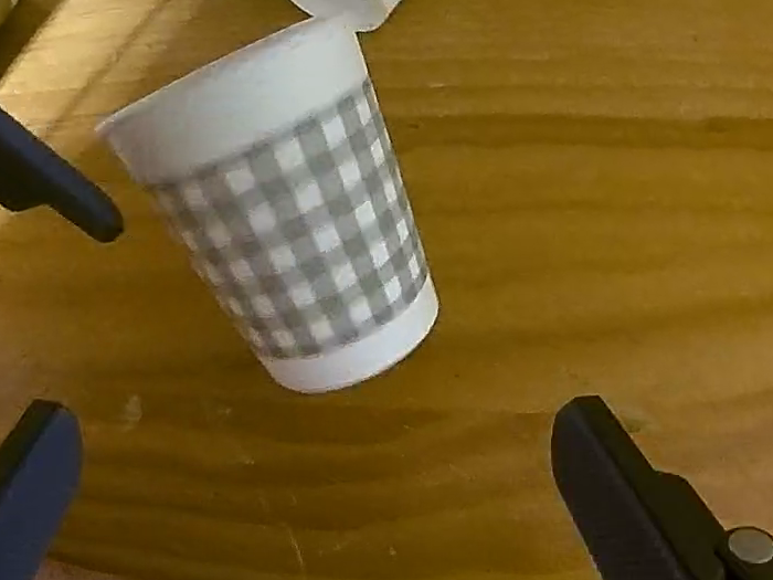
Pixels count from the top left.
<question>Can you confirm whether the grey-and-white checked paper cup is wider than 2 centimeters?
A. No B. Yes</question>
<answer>B.</answer>
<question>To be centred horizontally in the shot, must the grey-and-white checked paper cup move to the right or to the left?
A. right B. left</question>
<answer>A.</answer>
